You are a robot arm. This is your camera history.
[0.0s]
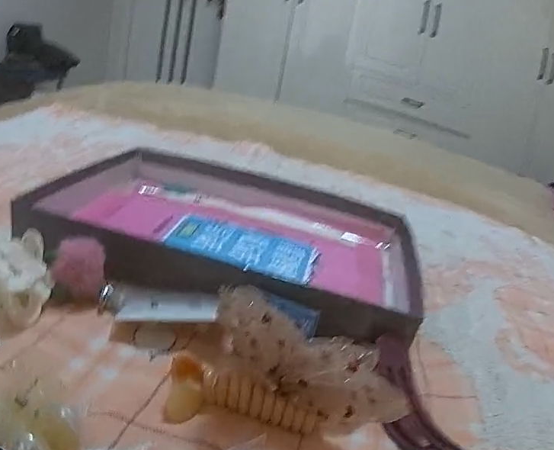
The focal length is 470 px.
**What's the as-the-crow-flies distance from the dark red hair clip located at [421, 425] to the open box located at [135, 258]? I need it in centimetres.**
approximately 21 centimeters

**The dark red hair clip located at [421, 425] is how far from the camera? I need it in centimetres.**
approximately 22 centimeters

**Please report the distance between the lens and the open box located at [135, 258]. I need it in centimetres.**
approximately 30 centimeters

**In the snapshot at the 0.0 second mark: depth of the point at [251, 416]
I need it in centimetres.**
approximately 21 centimeters

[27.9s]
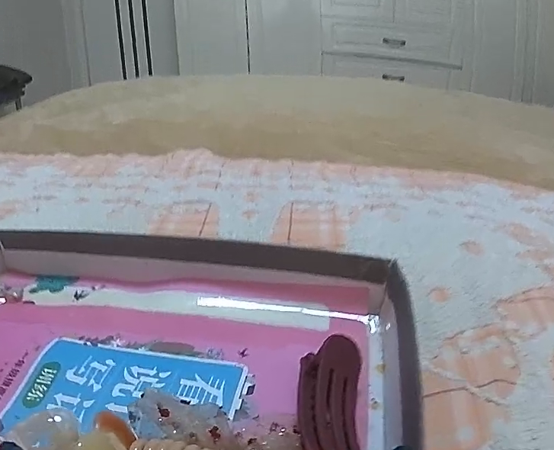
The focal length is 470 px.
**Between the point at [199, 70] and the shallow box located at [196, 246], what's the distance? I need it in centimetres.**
approximately 250 centimeters

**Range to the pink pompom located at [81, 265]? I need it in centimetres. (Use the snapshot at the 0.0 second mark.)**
approximately 26 centimeters

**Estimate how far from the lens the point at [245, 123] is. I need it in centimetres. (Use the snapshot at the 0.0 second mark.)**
approximately 109 centimeters

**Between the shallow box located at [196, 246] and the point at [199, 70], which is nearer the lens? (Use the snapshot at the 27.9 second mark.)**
the shallow box located at [196, 246]

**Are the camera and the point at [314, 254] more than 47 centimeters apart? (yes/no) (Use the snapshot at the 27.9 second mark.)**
no

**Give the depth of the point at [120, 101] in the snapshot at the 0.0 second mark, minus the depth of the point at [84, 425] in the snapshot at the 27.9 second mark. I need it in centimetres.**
93 centimeters

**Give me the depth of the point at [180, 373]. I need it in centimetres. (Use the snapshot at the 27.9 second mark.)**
approximately 24 centimeters

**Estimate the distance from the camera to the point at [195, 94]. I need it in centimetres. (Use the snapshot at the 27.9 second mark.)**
approximately 119 centimeters

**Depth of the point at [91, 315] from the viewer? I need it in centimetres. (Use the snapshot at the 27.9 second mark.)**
approximately 29 centimeters

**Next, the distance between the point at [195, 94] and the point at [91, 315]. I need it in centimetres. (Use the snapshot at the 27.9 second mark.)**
approximately 99 centimeters

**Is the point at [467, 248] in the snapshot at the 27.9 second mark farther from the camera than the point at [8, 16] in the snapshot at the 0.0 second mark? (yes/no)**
no

